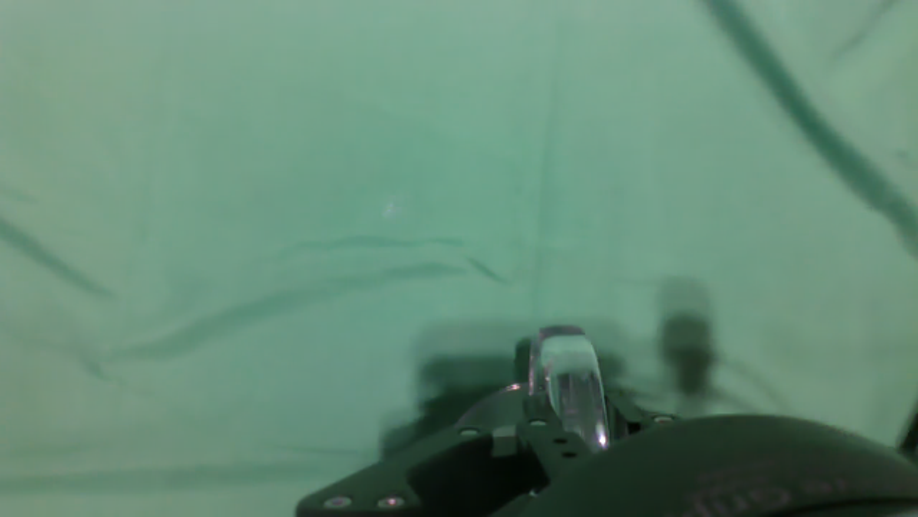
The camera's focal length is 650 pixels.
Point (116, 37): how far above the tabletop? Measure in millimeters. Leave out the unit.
0
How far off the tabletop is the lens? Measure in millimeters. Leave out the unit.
303
